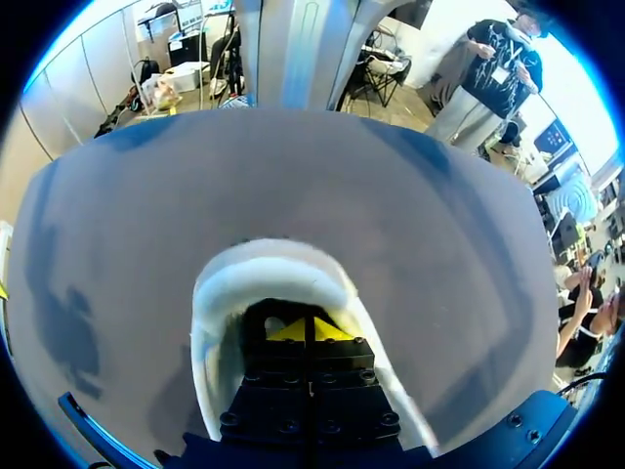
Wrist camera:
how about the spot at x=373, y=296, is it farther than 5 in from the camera Yes
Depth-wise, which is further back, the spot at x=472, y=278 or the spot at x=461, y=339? spot at x=472, y=278
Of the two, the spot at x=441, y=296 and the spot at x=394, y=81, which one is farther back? spot at x=394, y=81
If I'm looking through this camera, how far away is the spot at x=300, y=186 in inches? 8.0
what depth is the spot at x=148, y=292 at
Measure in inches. 5.5
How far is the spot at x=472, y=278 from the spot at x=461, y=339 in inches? 3.1
